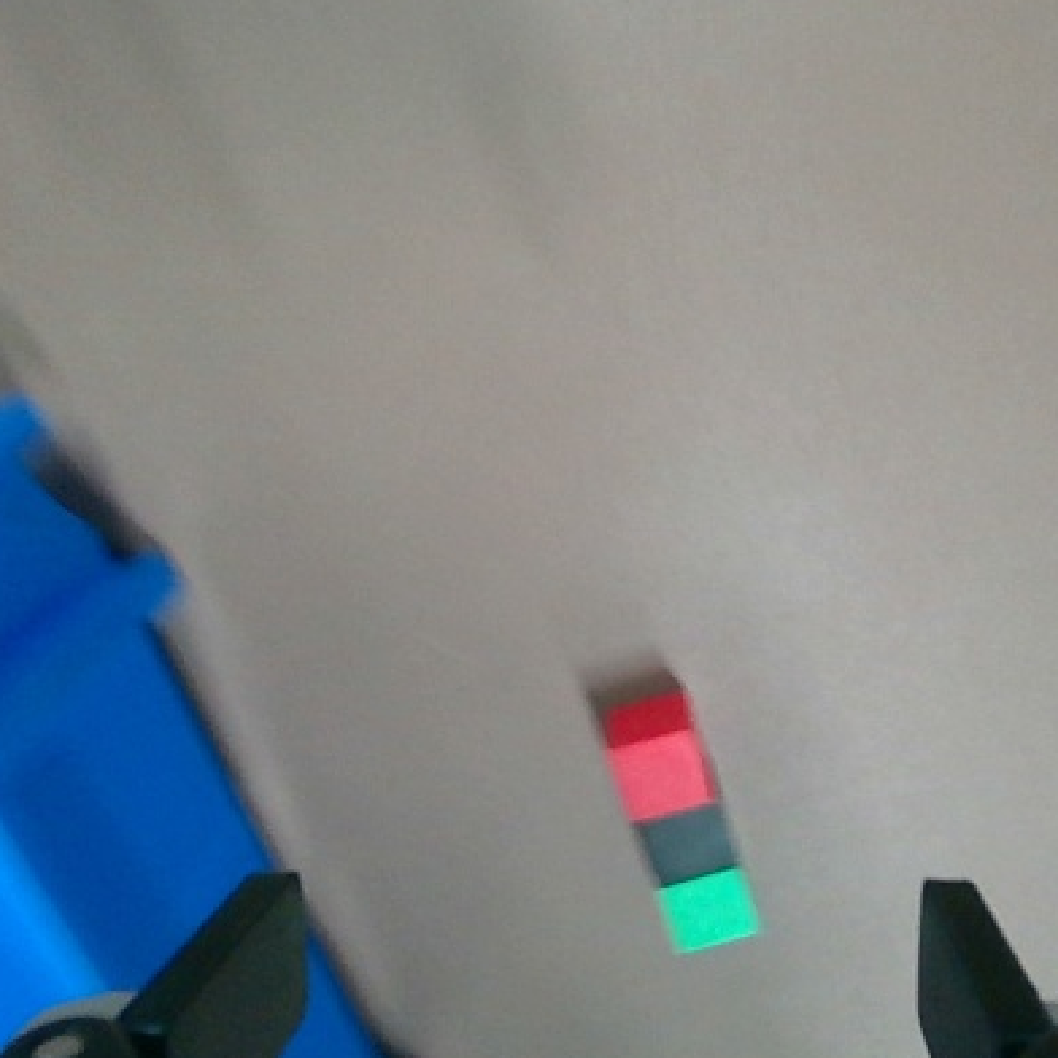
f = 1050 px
For the green cube, the width is 4 cm.
The camera is separated from the green cube by 46 cm.
